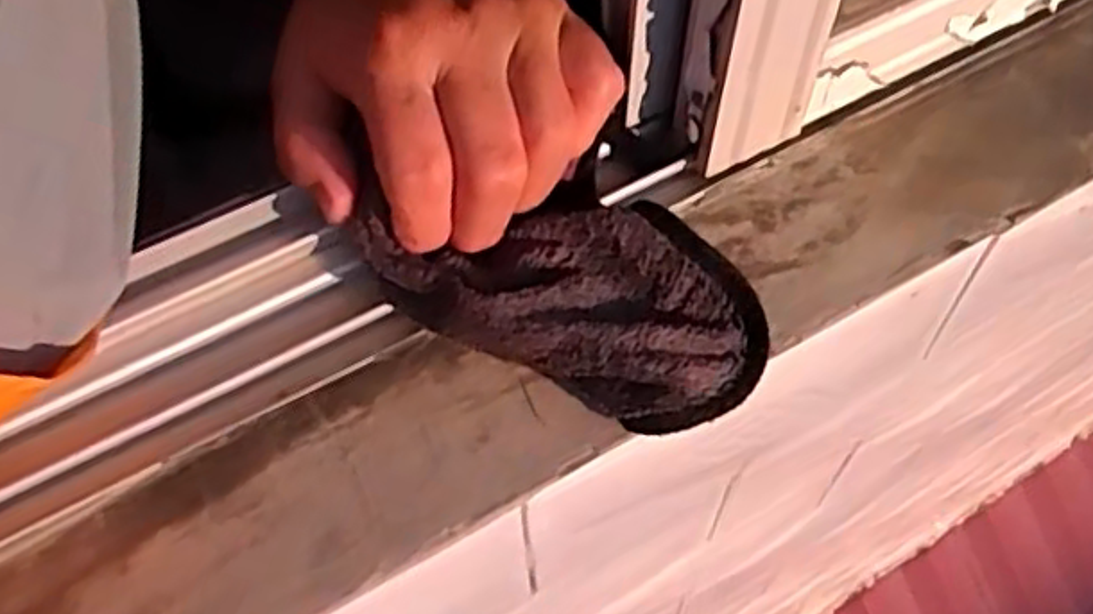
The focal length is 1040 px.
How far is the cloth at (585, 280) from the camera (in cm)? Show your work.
Edges: (351, 139), (771, 352)
Real size ≈ 15.4 cm
Apparent size = √((771 - 351)² + (352 - 139)²) = 471 px
Distance = focal length · real size / apparent size = 1040 · 15.4 / 471 = 34.0 cm
